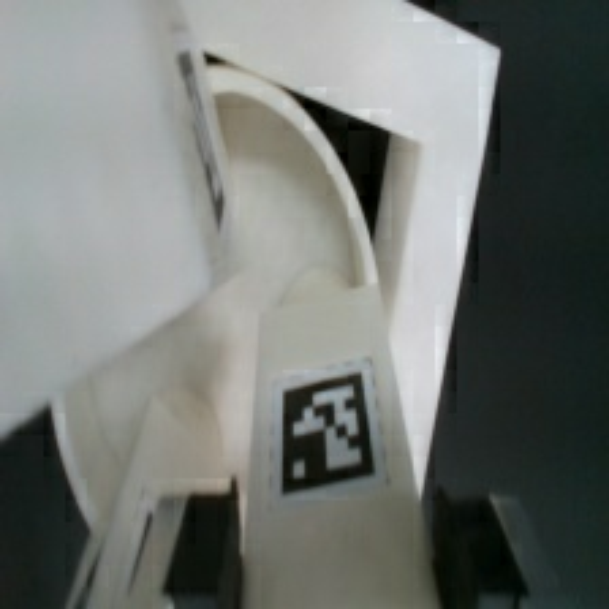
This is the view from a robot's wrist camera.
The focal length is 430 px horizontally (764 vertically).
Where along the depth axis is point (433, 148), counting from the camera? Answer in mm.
About 132 mm.

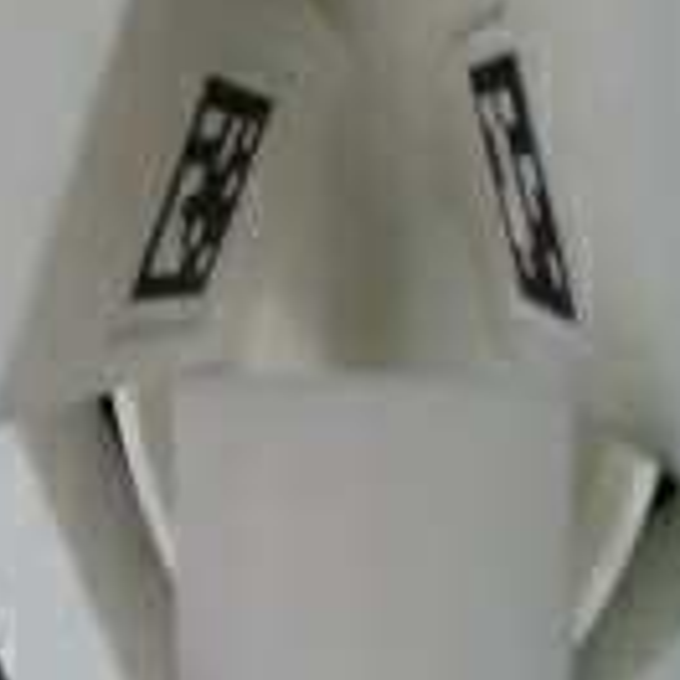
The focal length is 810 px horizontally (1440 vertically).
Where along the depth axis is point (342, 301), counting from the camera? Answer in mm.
About 171 mm.

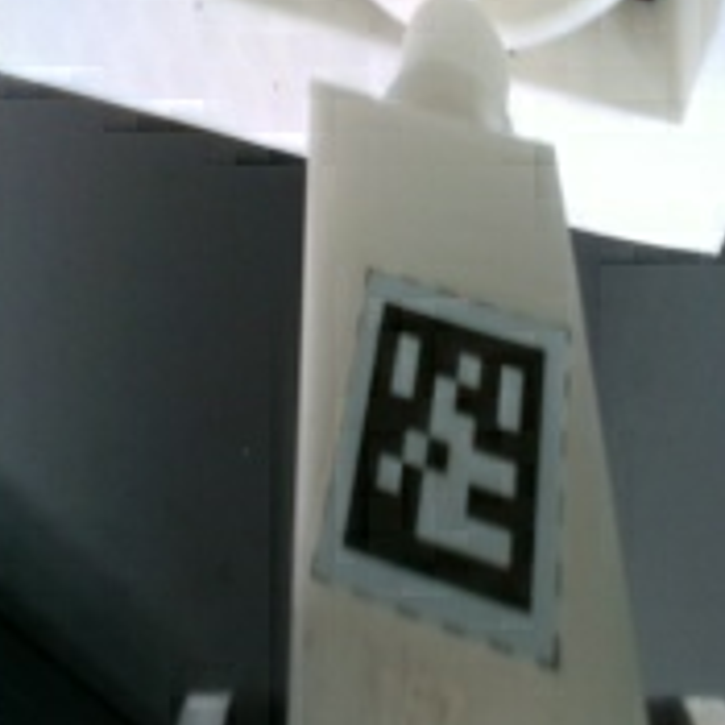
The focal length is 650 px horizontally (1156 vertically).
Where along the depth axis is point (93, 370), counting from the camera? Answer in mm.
About 240 mm.

